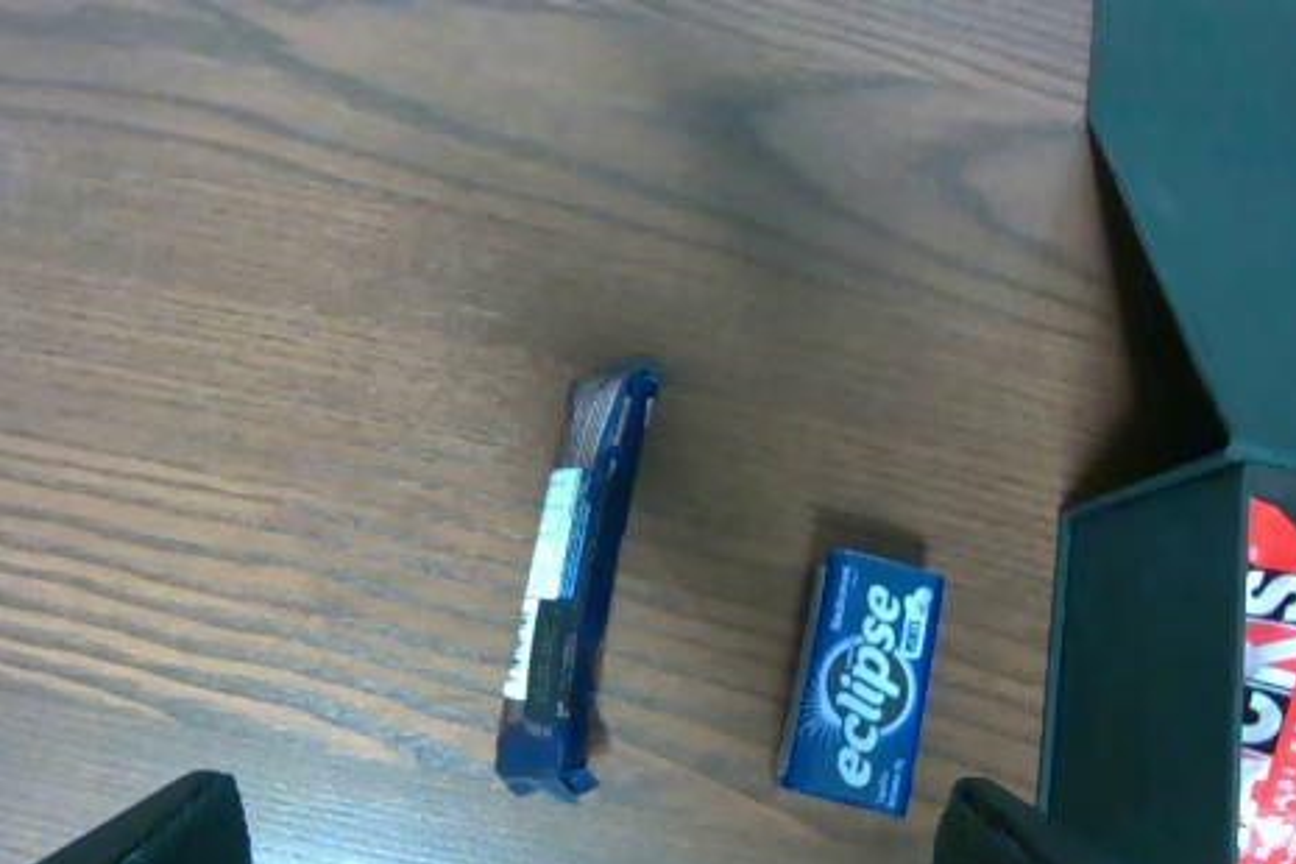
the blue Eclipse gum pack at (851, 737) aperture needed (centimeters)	3.9
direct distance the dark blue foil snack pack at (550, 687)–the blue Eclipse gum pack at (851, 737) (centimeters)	9.4
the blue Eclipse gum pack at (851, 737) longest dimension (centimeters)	7.6
